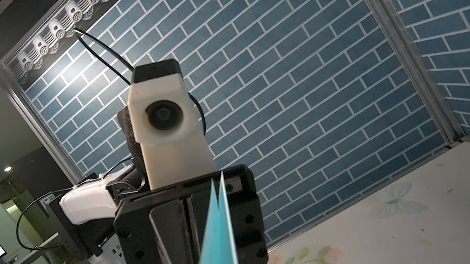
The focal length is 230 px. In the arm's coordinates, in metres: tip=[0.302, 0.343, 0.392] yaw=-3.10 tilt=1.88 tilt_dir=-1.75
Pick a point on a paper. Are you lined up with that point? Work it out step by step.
Paper: pixel (217, 260)
Spot straight below the gripper: below the image
Error right in the image ≈ 0.006 m
Error up in the image ≈ -0.021 m, ignoring height (the point only appears above the landing spot because of the viewpoint)
Image right, in the arm's axes = (cos(yaw), sin(yaw)) = (cos(-3.10), sin(-3.10)) = (-0.999, -0.042)
Image up, in the arm's axes = (-sin(yaw), cos(yaw)) = (0.042, -0.999)
Move = error right × image right + error up × image up = 0.006 × (-0.999, -0.042) + (-0.021) × (0.042, -0.999) = (-0.007, 0.021) m
Goal = tip + move = (0.302, 0.343) + (-0.007, 0.021) = (0.295, 0.364) m
Length of the move = √((-0.007)² + 0.021²) = 0.022 m
Lined up (within 0.02 m)? 0.022 ≥ 0.02, so no
